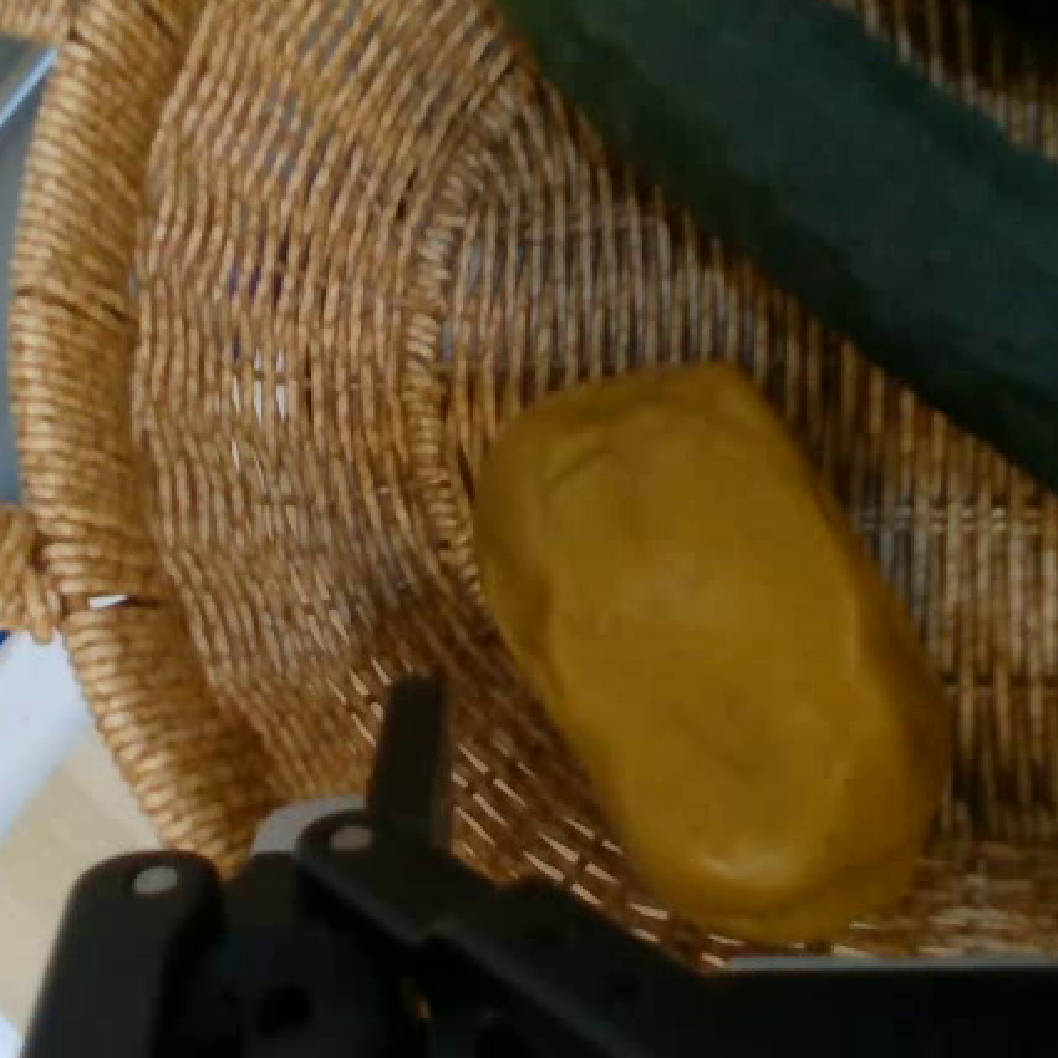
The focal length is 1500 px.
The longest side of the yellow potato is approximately 9.0 centimetres.
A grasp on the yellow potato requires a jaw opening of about 5.2 centimetres.
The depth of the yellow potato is 21.5 centimetres.
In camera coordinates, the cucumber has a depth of 22.2 centimetres.
